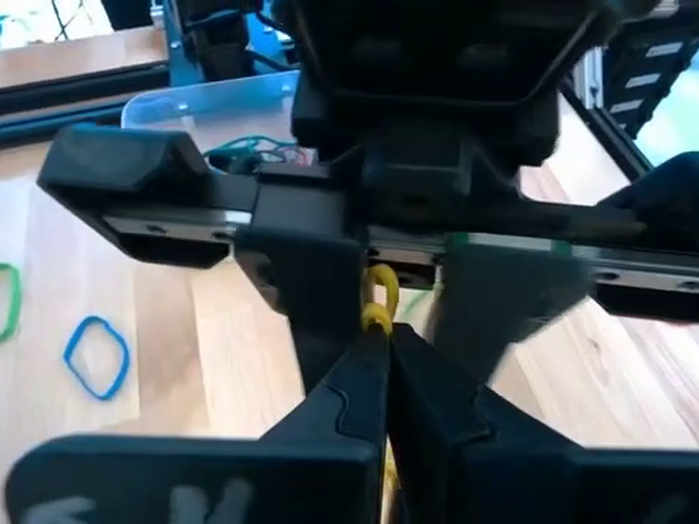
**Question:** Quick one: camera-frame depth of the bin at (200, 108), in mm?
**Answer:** The bin at (200, 108) sits about 484 millimeters away.

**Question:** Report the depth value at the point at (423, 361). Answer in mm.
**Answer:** The camera is 85 millimeters from the point at (423, 361).

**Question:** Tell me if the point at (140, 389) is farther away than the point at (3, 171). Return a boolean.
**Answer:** False

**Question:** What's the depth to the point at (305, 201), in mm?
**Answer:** Estimated at 113 millimeters.

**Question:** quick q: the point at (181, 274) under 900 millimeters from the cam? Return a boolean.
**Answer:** True

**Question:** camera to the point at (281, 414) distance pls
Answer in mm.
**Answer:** 336 millimeters or so.

